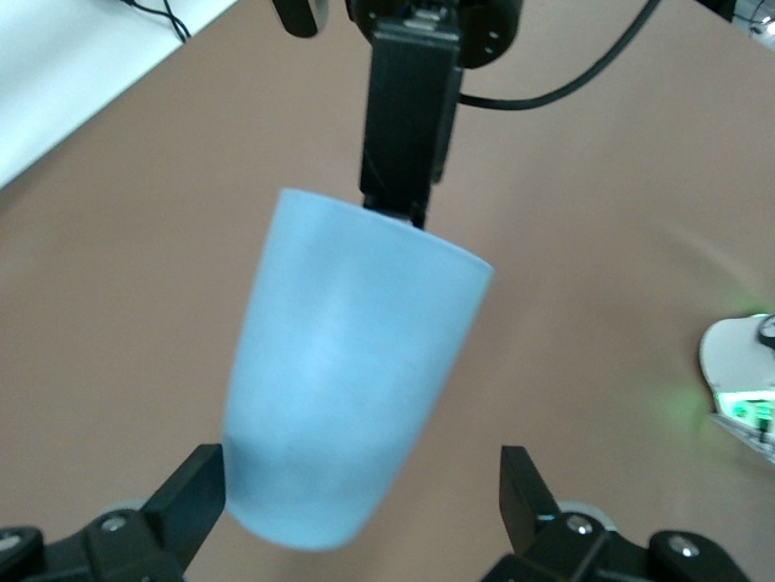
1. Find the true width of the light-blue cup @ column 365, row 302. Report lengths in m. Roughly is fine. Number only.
0.06
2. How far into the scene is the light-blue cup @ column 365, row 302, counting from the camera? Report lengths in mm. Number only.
122
